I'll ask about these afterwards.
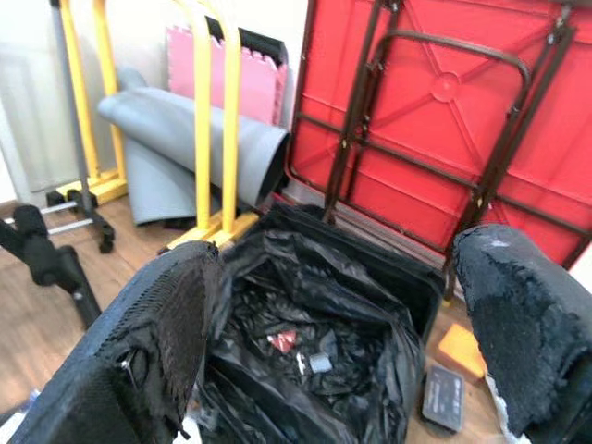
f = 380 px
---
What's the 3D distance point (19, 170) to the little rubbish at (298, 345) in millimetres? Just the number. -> 1080
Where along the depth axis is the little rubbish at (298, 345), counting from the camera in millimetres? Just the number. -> 868
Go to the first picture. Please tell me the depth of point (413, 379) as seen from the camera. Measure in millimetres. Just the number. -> 663
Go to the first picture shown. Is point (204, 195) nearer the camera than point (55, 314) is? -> no
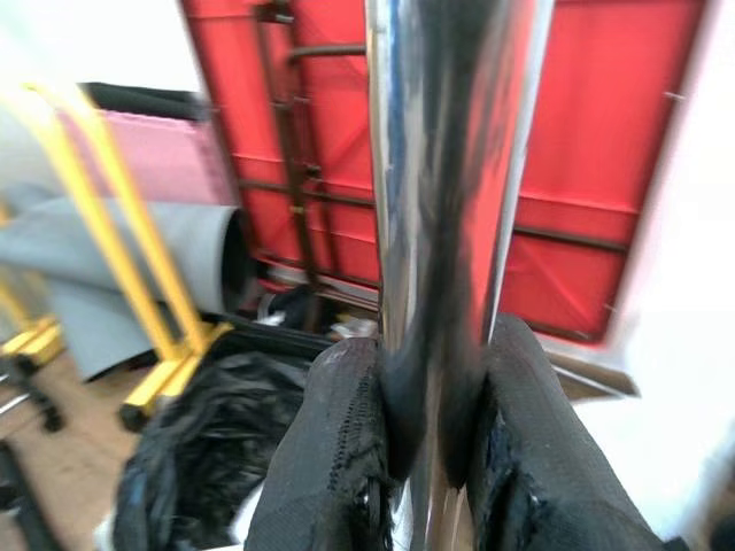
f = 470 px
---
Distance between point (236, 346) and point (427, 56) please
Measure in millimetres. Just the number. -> 872
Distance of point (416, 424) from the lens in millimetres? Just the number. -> 72
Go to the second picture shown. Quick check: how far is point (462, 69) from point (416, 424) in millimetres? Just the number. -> 52
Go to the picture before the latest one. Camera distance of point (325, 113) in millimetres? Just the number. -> 1126
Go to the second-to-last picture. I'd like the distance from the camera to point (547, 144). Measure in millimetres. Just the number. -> 821
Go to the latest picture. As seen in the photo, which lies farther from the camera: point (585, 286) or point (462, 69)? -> point (585, 286)
